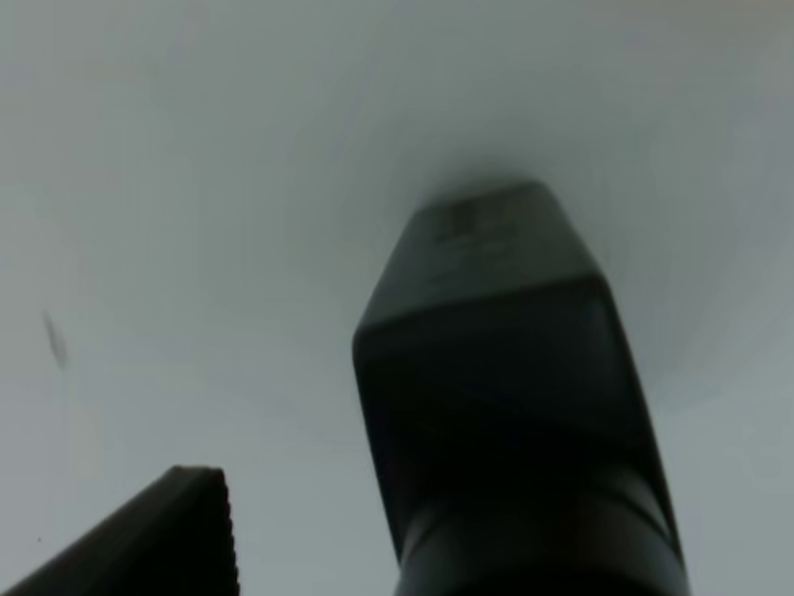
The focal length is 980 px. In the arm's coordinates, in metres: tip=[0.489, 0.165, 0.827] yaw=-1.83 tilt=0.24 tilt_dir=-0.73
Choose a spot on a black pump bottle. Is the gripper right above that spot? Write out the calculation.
Black pump bottle: at (512, 405)
Going straight down, the gripper lands at: (555, 489)
Error right in the picture ≈ -0.006 m
Error up in the picture ≈ 0.013 m
Picture right, in the arm's axes = (cos(yaw), sin(yaw)) = (cos(-1.83), sin(-1.83)) = (-0.256, -0.967)
Picture up, in the arm's axes = (-sin(yaw), cos(yaw)) = (0.967, -0.256)
Move = error right × picture right + error up × picture up = -0.006 × (-0.256, -0.967) + 0.013 × (0.967, -0.256) = (0.014, 0.002) m
Target = tip + move = (0.489, 0.165) + (0.014, 0.002) = (0.503, 0.167) m
Length of the move = √(0.014² + 0.002²) = 0.014 m
Lined up (within 0.02 m)? 0.014 < 0.02, so yes
